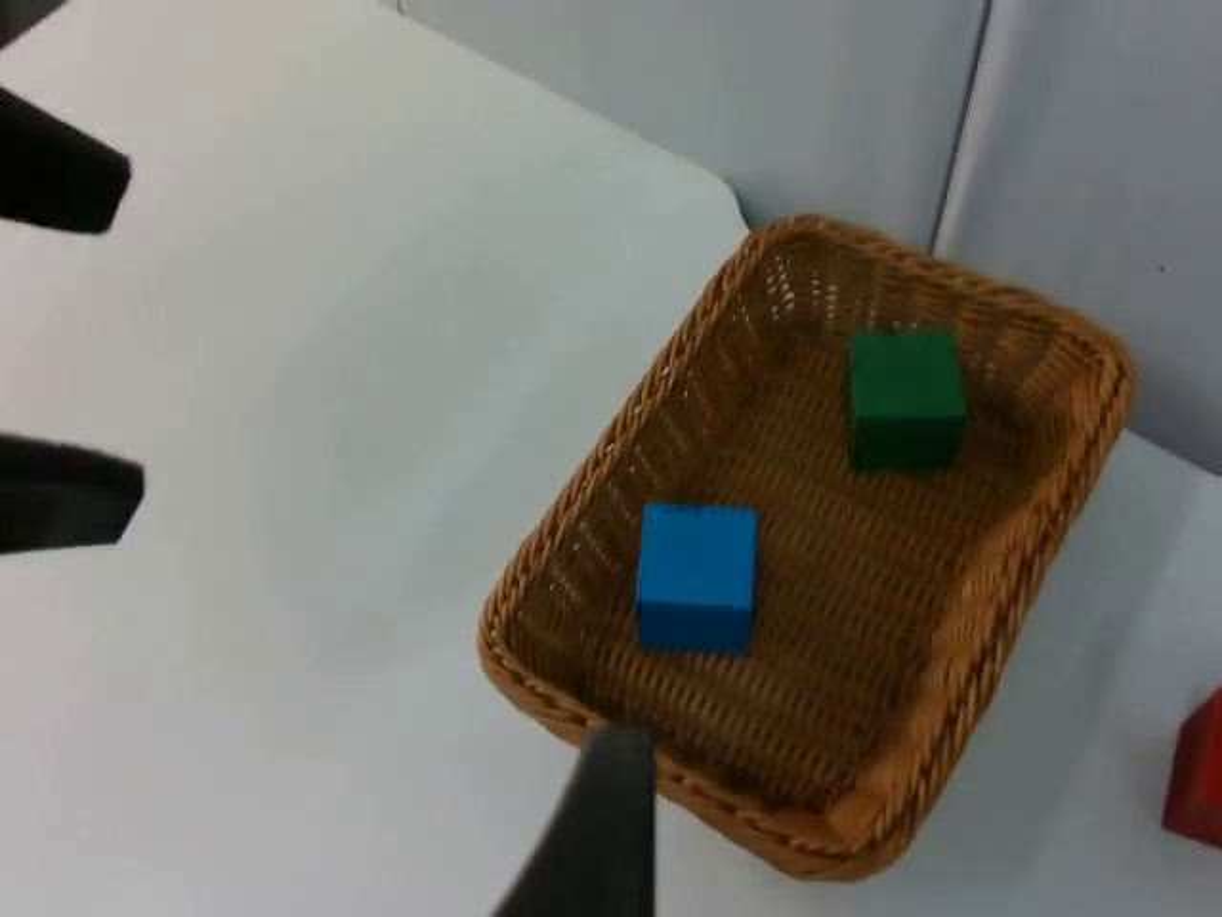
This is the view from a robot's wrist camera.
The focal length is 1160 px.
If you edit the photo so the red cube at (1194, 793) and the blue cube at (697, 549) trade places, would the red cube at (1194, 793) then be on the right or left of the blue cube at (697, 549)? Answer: left
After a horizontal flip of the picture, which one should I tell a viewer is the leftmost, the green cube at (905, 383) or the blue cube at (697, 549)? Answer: the green cube
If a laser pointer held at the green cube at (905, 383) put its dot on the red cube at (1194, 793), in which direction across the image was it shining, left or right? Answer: right
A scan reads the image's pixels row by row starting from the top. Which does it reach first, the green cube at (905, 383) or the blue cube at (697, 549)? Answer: the green cube
